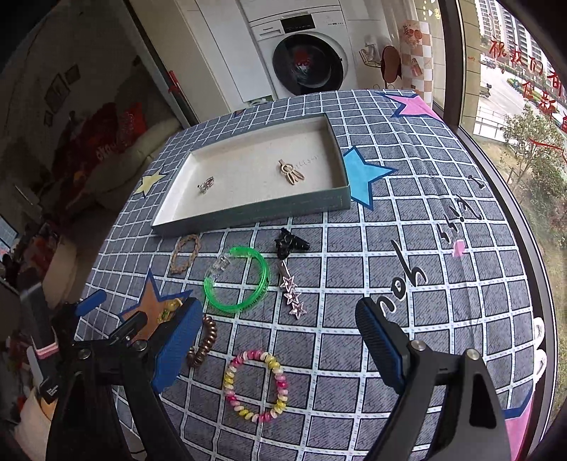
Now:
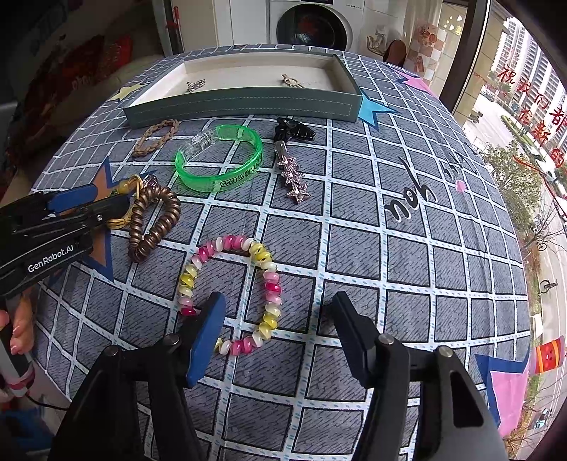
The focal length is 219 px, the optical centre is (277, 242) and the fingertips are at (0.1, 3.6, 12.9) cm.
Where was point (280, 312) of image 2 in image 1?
[288, 398]
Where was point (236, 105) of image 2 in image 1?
[244, 218]
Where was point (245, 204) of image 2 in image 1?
[260, 323]
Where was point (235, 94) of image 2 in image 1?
[241, 209]
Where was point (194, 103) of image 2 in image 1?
[207, 221]
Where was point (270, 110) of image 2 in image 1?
[272, 217]
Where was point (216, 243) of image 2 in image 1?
[243, 356]
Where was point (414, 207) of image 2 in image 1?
[400, 298]
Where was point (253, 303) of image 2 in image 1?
[271, 391]
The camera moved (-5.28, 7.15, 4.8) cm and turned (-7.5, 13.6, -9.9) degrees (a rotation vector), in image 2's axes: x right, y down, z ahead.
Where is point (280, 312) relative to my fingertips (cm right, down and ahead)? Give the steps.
In image 1: (288, 398)
Lens distortion: large, but it mostly cancels out here
With the camera's turn undone = (288, 398) rotated by (7.5, -13.6, 9.9) degrees = (213, 357)
Parallax in x = 213 - 280 = -67 px
Pixels from centre = 213 - 277 = -64 px
Depth = (focal length * move right - pixels from centre * move ahead) / parallax = (219 * (-5.28) - (-64) * 4.8) / (-67) = (-1156.32 - (-307.2)) / (-67) = -849.12 / (-67) = 12.7 cm
Right of the camera ~ 0.2 cm
Down from the camera ~ 4.3 cm
Offset = (right, down, depth) - fingertips = (0.2, 4.3, 12.7) - (0.1, 3.6, 12.9) = (0.1, 0.7, -0.2) cm
Would closing now pinch that exact spot? yes
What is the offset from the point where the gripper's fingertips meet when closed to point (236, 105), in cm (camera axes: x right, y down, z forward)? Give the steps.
In image 1: (244, 218)
Lens distortion: too large to triangulate
Depth ~ 20.0 cm
Right of the camera ~ -4.4 cm
Down from the camera ~ -14.8 cm
Offset = (right, down, depth) - fingertips = (-4.4, -14.8, 20.0) - (0.1, 3.6, 12.9) = (-4.5, -18.4, 7.1) cm
Would closing now pinch that exact spot? no
